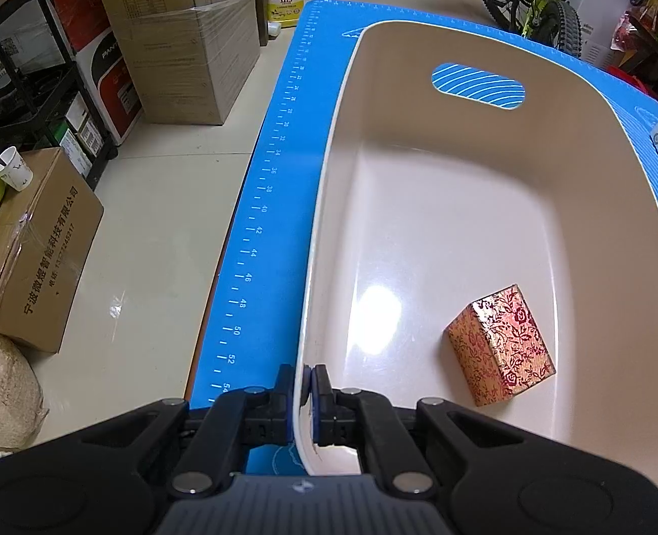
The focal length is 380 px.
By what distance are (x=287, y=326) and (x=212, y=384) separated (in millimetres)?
62

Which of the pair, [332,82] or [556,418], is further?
[332,82]

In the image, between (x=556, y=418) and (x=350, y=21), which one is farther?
(x=350, y=21)

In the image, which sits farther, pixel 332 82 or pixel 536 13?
pixel 536 13

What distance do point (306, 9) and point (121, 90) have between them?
661mm

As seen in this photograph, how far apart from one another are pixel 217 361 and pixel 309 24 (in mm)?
427

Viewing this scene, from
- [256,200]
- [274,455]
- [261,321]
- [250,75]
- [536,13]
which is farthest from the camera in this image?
[250,75]

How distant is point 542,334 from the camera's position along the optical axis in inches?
9.47

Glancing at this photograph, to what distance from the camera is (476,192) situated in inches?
11.70

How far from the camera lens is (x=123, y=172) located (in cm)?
86.1

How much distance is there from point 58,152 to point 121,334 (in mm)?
409

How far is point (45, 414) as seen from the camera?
569 millimetres

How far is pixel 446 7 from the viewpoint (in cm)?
139.0

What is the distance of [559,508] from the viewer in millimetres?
43

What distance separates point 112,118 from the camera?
2.732ft

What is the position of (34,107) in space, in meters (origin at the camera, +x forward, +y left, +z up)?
(0.555, 0.613, 0.351)

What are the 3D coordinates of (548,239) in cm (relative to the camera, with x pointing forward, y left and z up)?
(27.7, -18.6, 2.5)

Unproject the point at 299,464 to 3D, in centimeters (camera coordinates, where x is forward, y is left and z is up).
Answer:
(20.3, 1.7, -11.8)

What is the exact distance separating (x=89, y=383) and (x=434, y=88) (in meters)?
0.756

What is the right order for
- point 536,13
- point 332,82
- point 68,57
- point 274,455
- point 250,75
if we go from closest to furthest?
point 274,455 < point 332,82 < point 68,57 < point 536,13 < point 250,75

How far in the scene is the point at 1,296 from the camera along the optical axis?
1.533ft

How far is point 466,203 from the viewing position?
291 millimetres

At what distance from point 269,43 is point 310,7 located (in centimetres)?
83.2
